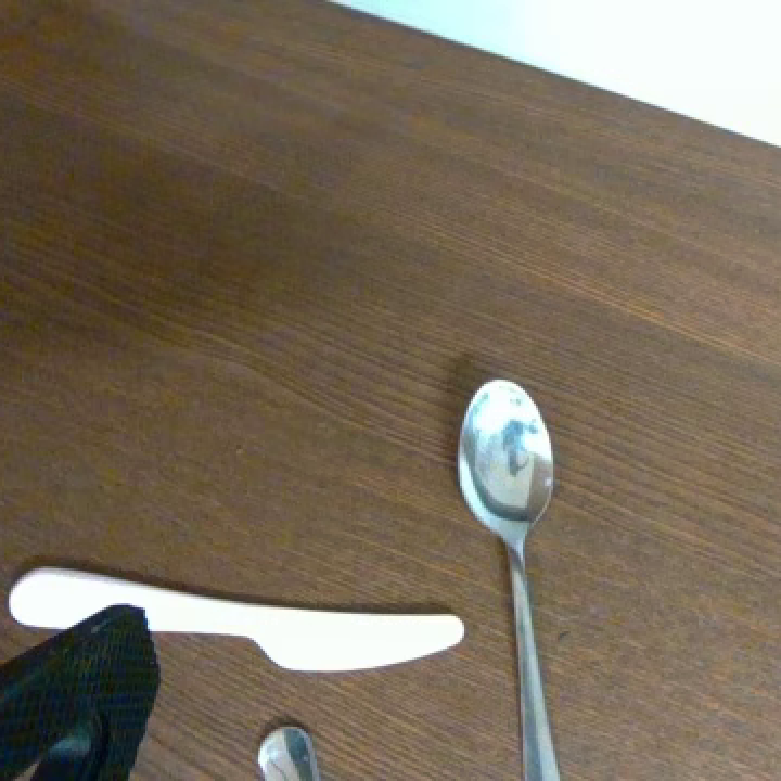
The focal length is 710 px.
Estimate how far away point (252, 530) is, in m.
0.30
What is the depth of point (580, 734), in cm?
26.8
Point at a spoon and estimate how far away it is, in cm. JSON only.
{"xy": [506, 452], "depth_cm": 29.6}
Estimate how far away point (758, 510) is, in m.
0.31
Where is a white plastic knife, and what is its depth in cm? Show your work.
Position in the image: (313, 641)
Edges: (9, 599), (440, 650)
Apparent span = √((440 - 9)² + (650 - 599)²) = 434 px
Physical span ≈ 17.1 cm
Distance = focal length · physical span / apparent span = 710 · 17.1 / 434 = 28.0 cm
